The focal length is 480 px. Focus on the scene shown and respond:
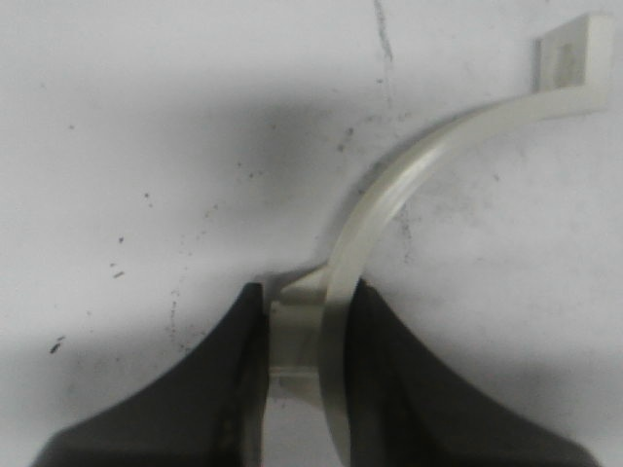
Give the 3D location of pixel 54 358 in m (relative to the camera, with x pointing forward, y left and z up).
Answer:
(0.128, 0.068, -0.039)

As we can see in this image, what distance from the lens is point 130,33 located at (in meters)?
0.12

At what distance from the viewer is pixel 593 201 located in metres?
0.13

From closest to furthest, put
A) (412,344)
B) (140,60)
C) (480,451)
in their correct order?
(480,451) < (412,344) < (140,60)

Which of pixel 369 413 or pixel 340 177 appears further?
pixel 340 177

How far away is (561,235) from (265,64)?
92 mm

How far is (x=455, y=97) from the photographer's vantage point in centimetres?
12.7

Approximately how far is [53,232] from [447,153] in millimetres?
102

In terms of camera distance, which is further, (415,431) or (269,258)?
(269,258)

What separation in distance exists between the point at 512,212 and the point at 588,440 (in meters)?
0.07

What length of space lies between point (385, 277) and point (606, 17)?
0.08 m

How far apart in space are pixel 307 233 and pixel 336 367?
3.5cm

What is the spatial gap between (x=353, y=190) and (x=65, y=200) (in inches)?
2.96

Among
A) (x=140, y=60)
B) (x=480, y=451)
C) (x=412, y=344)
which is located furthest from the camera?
(x=140, y=60)

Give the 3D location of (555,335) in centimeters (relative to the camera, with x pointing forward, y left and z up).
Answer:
(13.3, -6.7, -3.4)

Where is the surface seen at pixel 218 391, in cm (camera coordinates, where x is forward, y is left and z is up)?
(7.3, 1.4, -2.7)

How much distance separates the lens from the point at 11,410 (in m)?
0.13

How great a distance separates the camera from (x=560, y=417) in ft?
0.44

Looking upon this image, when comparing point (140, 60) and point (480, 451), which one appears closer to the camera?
point (480, 451)

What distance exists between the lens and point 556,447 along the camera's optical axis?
6.1 cm

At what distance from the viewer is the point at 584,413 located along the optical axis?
0.14 m

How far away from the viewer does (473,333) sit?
13.2cm

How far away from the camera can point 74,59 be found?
0.12m
